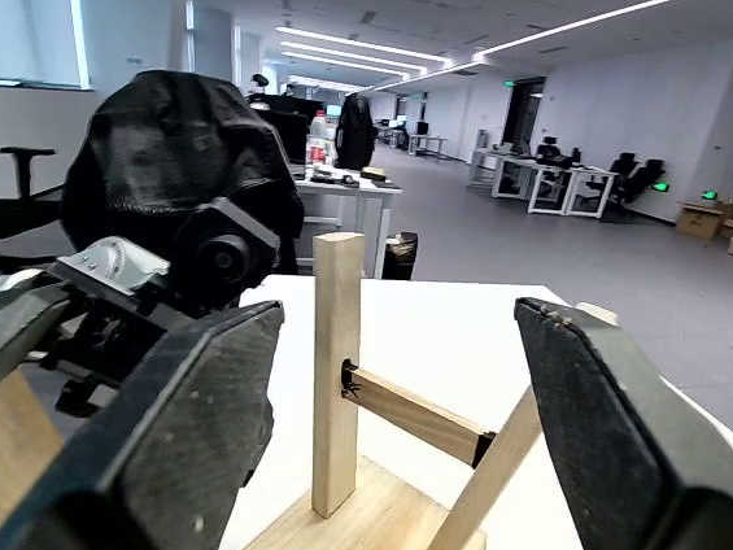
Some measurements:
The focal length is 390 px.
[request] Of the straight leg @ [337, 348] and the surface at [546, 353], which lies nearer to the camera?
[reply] The surface at [546, 353].
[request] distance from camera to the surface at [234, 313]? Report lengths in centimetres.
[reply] Around 8.6 centimetres.
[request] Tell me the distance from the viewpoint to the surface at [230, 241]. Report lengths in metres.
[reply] Around 0.200 metres.
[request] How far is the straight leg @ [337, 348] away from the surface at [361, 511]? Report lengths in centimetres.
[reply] Around 14.2 centimetres.
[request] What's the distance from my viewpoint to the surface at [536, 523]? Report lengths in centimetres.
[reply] Around 30.5 centimetres.
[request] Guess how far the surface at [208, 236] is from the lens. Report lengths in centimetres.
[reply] Around 20.2 centimetres.
